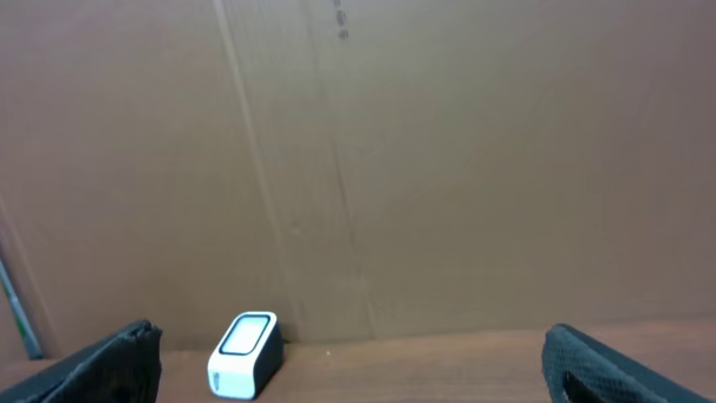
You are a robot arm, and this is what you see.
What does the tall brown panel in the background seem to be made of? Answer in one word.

Cardboard

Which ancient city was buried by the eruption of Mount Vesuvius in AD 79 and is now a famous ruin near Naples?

The city was Pompeii.

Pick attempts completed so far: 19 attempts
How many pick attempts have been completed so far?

19 pick attempts have been completed so far.

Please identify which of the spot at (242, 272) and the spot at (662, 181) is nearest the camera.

The spot at (662, 181).

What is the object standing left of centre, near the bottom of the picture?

A small white and dark boxy device

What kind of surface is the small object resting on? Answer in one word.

Tabletop

